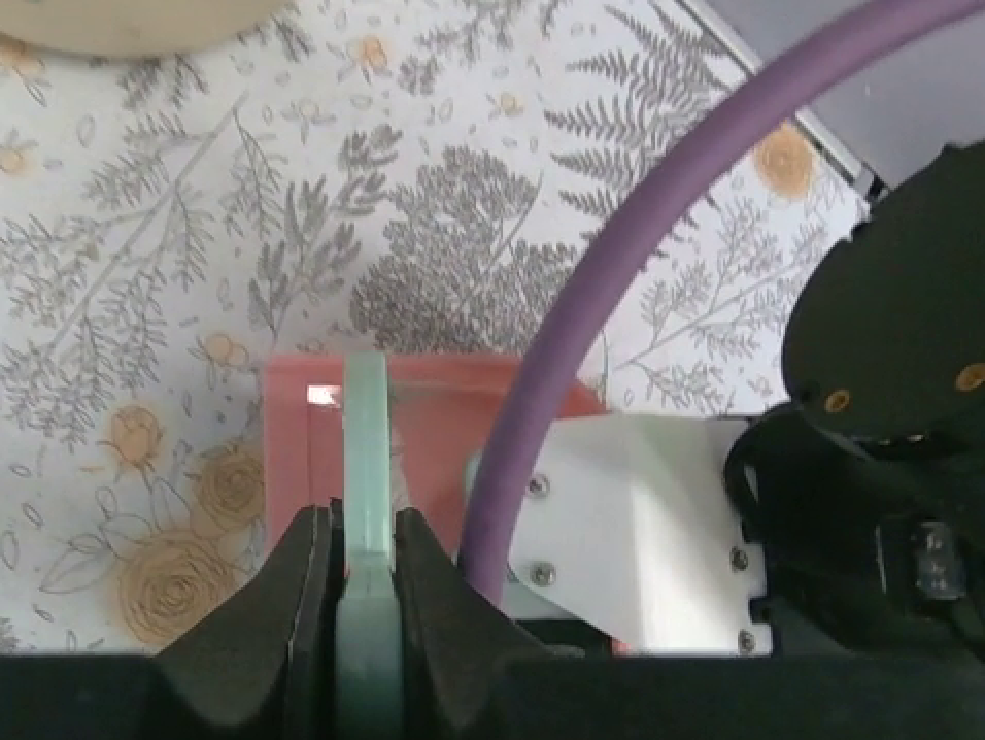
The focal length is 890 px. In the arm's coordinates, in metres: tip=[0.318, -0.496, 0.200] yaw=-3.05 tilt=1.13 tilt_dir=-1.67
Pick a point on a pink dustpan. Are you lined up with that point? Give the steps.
Pink dustpan: pixel (444, 386)
Going straight down, the gripper lands at: (180, 561)
Error right in the picture: about 0.094 m
Error up in the picture: about 0.068 m
Picture right, in the arm's axes = (cos(yaw), sin(yaw)) = (cos(-3.05), sin(-3.05)) = (-0.996, -0.091)
Picture up, in the arm's axes = (-sin(yaw), cos(yaw)) = (0.091, -0.996)
Move = error right * picture right + error up * picture up = 0.094 * (-0.996, -0.091) + 0.068 * (0.091, -0.996) = (-0.087, -0.076) m
New position = tip + move = (0.318, -0.496) + (-0.087, -0.076) = (0.231, -0.572) m
Length of the move = sqrt((-0.087)^2 + (-0.076)^2) = 0.116 m
Lined up (within 0.02 m)? 0.116 >= 0.02, so no
